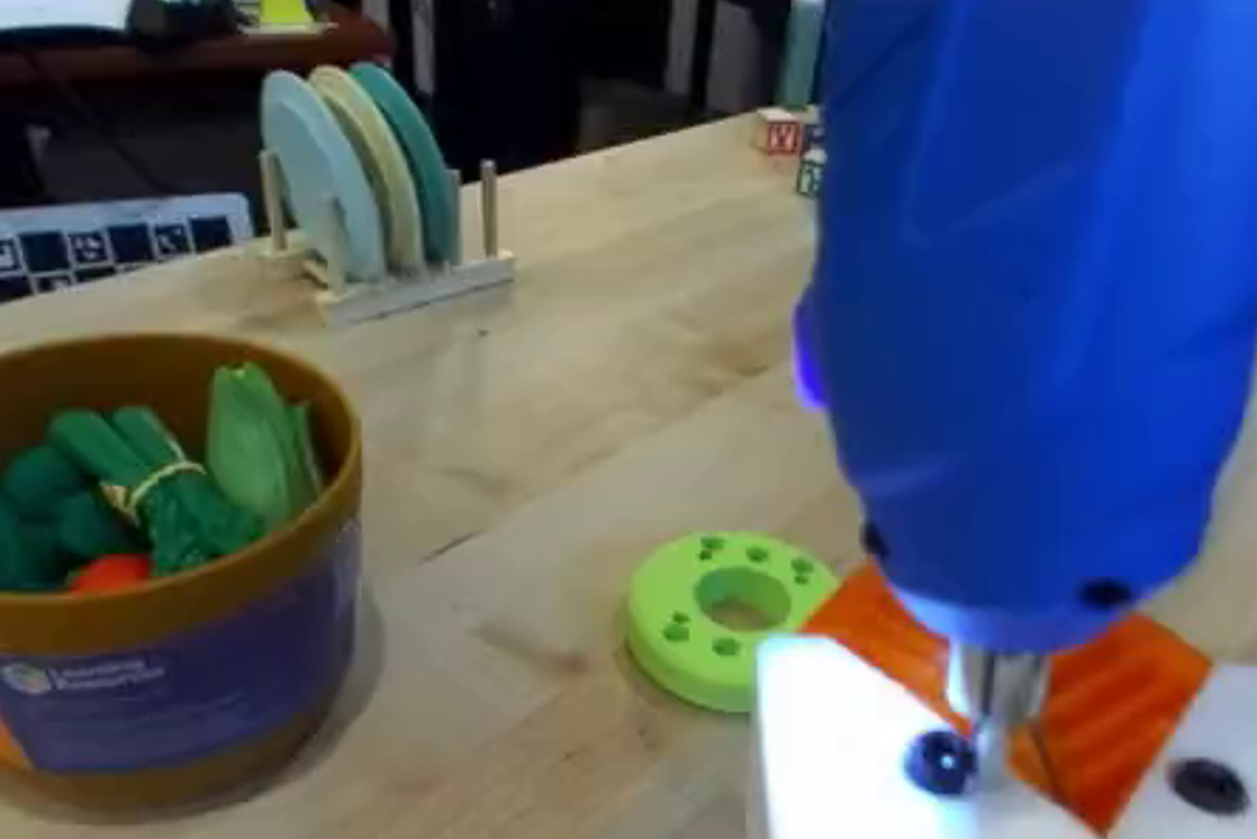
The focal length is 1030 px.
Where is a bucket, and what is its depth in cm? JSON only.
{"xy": [136, 696], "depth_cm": 27.6}
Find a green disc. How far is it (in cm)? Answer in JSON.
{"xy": [727, 591], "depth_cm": 41.7}
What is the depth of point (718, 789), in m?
0.352
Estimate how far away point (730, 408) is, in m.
0.556
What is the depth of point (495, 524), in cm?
45.1
